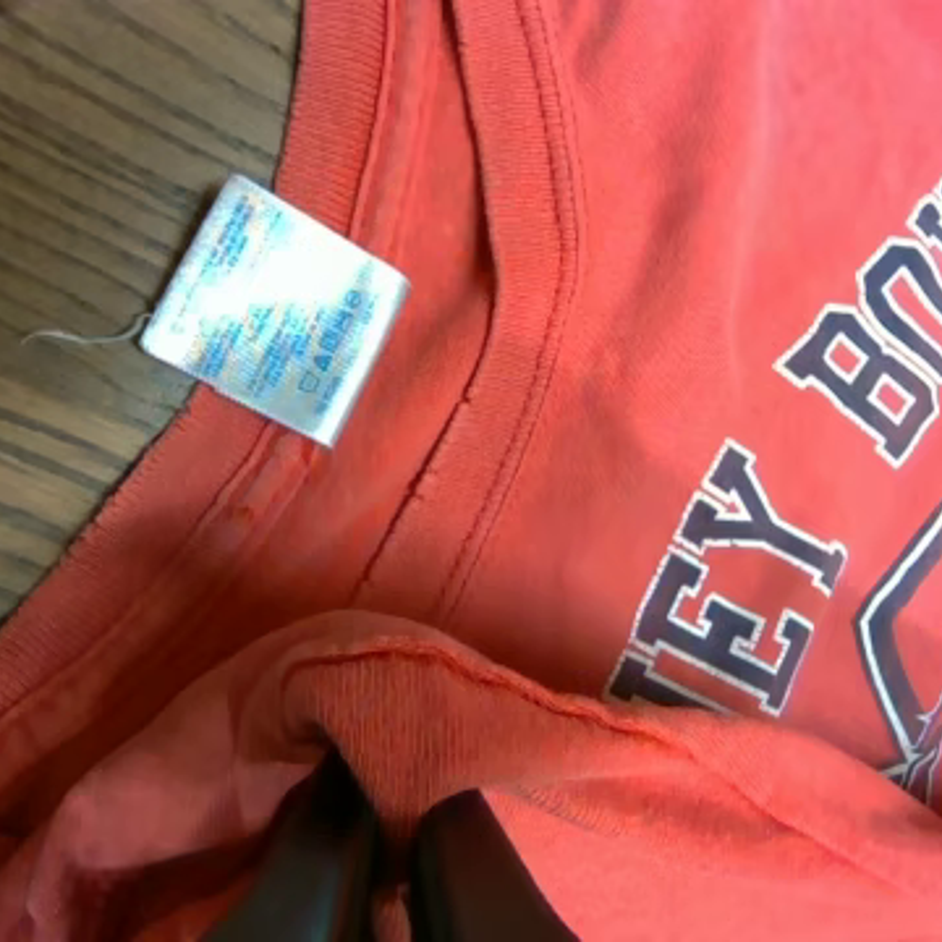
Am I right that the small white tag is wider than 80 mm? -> no
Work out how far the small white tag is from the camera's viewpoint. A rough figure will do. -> 143 mm
